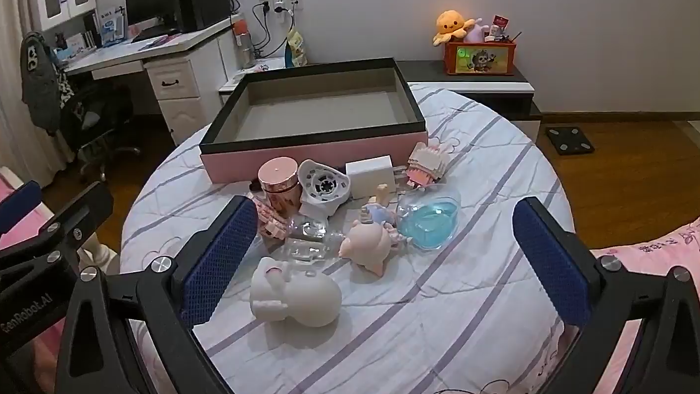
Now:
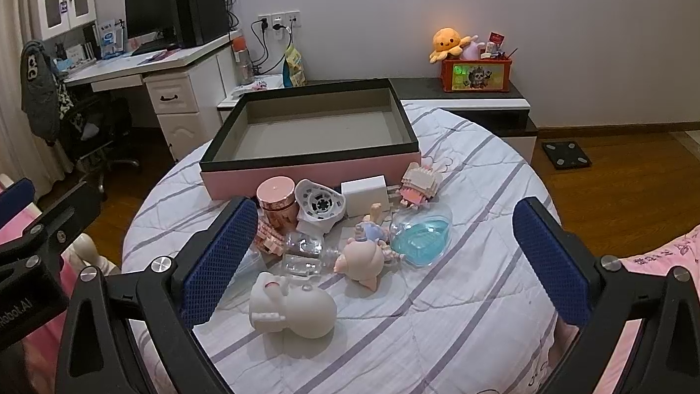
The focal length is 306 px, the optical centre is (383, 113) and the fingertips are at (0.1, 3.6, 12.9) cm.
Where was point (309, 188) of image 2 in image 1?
[313, 169]
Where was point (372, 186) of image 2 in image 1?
[377, 167]
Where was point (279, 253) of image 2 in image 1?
[281, 237]
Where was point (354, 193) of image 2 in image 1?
[359, 174]
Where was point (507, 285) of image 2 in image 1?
[517, 271]
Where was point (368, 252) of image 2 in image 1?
[374, 236]
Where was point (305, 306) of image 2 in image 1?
[308, 294]
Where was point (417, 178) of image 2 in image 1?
[424, 159]
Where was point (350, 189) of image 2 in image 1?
[354, 170]
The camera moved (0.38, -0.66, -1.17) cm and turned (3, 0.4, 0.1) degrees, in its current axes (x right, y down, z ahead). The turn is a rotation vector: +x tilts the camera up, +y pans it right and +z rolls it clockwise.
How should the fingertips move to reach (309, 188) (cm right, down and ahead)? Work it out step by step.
In image 1: (313, 169)
Lens distortion: small
With the camera's turn undone = (313, 169) rotated by (-3, -0.4, -0.1) degrees = (310, 186)
Disparity in y = 186 - 188 = -2 px, too small to triangulate
Depth by eye ~ 31.1 cm
Right of the camera ~ -7.8 cm
Down from the camera ~ 8.0 cm
From the fingertips = (right, down, depth) - fingertips = (-7.8, 8.0, 31.1) - (0.1, 3.6, 12.9) = (-7.9, 4.4, 18.2) cm
If I closed now, would that point be between the fingertips? no
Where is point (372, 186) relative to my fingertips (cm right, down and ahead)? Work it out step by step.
In image 1: (377, 167)
Lens distortion: small
With the camera's turn undone = (377, 167) rotated by (-3, -0.4, -0.1) degrees = (375, 184)
Disparity in x = 375 - 372 = 3 px, too small to triangulate
Depth by eye ~ 32.6 cm
Right of the camera ~ -1.2 cm
Down from the camera ~ 8.0 cm
From the fingertips = (right, down, depth) - fingertips = (-1.2, 8.0, 32.6) - (0.1, 3.6, 12.9) = (-1.3, 4.4, 19.7) cm
If I closed now, would that point be between the fingertips? no
